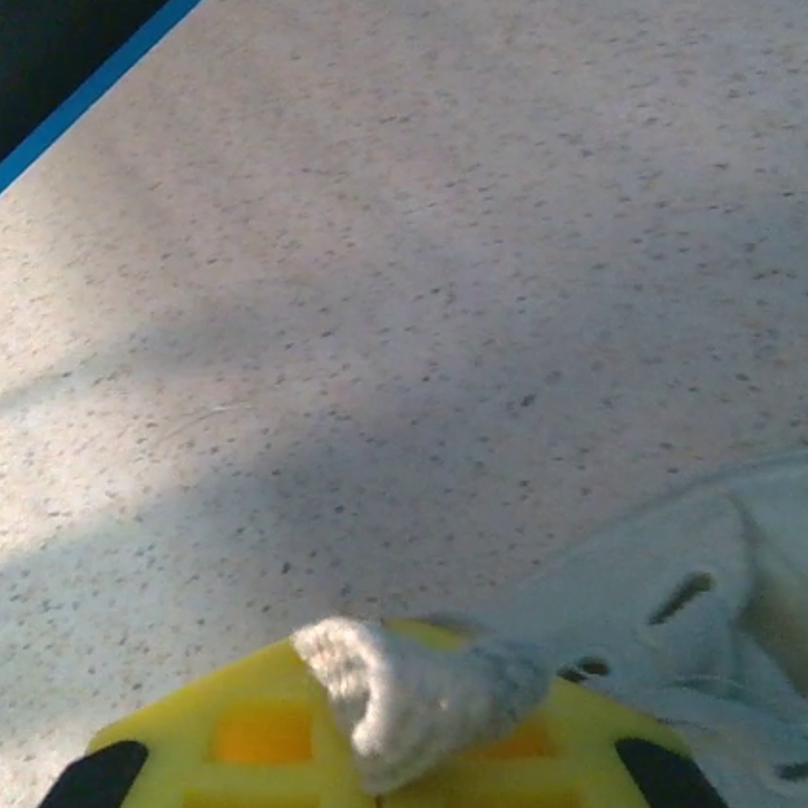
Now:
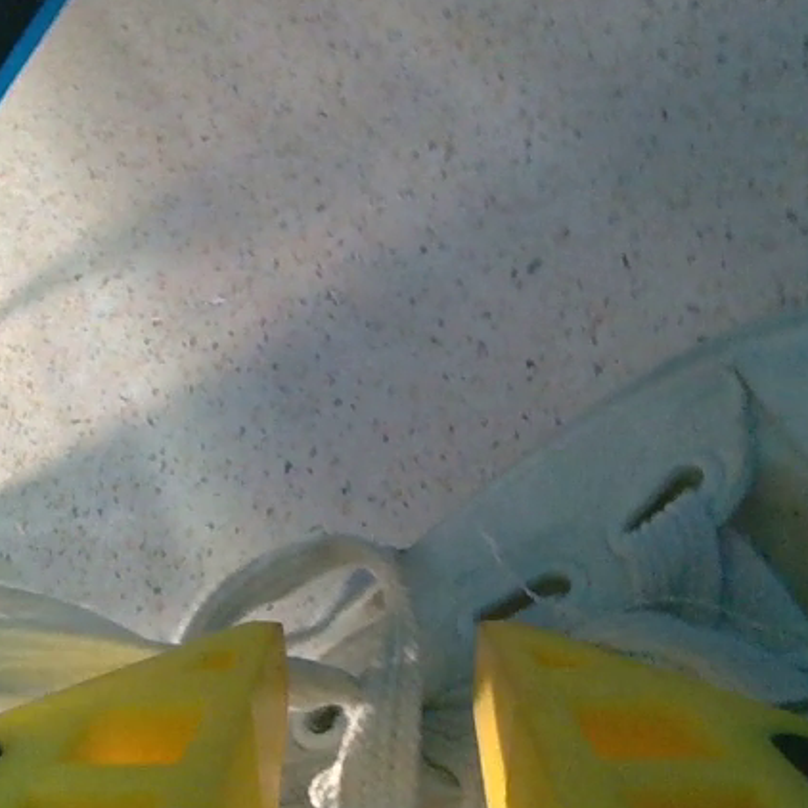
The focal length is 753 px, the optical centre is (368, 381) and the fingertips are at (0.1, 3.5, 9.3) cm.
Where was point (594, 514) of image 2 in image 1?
[621, 608]
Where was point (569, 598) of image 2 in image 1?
[612, 675]
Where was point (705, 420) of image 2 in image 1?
[711, 536]
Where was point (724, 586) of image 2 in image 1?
[737, 668]
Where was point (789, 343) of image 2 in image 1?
[773, 478]
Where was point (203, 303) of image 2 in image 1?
[203, 410]
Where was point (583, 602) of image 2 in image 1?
[625, 678]
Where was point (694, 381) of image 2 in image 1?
[698, 504]
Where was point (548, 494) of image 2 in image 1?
[578, 591]
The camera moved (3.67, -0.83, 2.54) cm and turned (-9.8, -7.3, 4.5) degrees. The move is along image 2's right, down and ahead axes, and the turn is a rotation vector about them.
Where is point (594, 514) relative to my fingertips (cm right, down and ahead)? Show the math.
Match in image 1: (621, 608)
Lens distortion: small
Without the rotation = (621, 608) rotated by (9.8, 7.3, -4.5) degrees = (735, 457)
Parallax in x = 735 − 594 = 141 px
Pixels from centre = 735 − 368 = 367 px
Depth = (focal length × move right − pixels from centre × move ahead) ÷ parallax = (753 × 3.67 − 367 × 2.54) ÷ 141 = (2763.51 − 932.18) ÷ 141 = 1831.33 ÷ 141 = 13.0 cm
Right of the camera = (x − centre x) × depth ÷ focal length = (594 − 368) × 13.0 ÷ 753 = 3.9 cm
Down from the camera = (y − centre y) × depth ÷ focal length = (514 − 381) × 13.0 ÷ 753 = 2.3 cm
Offset = (right, down, depth) − fingertips = (3.9, 2.3, 13.0) − (0.1, 3.5, 9.3) = (3.8, -1.2, 3.7) cm
Would closing now pinch that exact spot? no
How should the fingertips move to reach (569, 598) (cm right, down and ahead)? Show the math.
Match in image 1: (612, 675)
Lens distortion: small
Without the rotation = (612, 675) rotated by (9.8, 7.3, -4.5) degrees = (726, 522)
Parallax in x = 726 − 569 = 157 px
Pixels from centre = 726 − 368 = 358 px
Depth = (focal length × move right − pixels from centre × move ahead) ÷ parallax = (753 × 3.67 − 358 × 2.54) ÷ 157 = (2763.51 − 909.32) ÷ 157 = 1854.19 ÷ 157 = 11.8 cm
Right of the camera = (x − centre x) × depth ÷ focal length = (569 − 368) × 11.8 ÷ 753 = 3.1 cm
Down from the camera = (y − centre y) × depth ÷ focal length = (598 − 381) × 11.8 ÷ 753 = 3.4 cm
Offset = (right, down, depth) − fingertips = (3.1, 3.4, 11.8) − (0.1, 3.5, 9.3) = (3.0, -0.1, 2.5) cm
Would closing now pinch that exact spot? no
